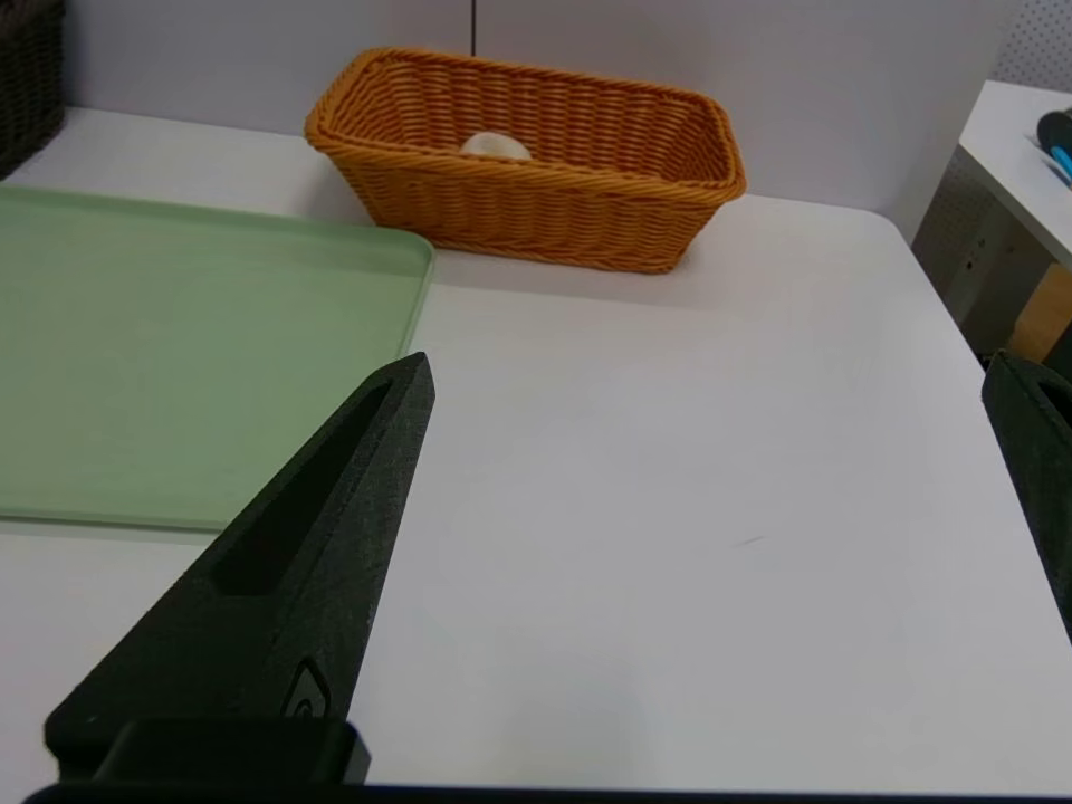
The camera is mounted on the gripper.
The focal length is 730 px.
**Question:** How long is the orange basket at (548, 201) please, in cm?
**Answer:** Probably 27.9 cm.

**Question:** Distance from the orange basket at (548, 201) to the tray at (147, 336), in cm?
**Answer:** Close to 25.0 cm.

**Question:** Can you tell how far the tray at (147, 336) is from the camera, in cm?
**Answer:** About 40.7 cm.

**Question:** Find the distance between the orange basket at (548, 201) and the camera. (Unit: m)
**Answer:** About 0.482 m from the camera.

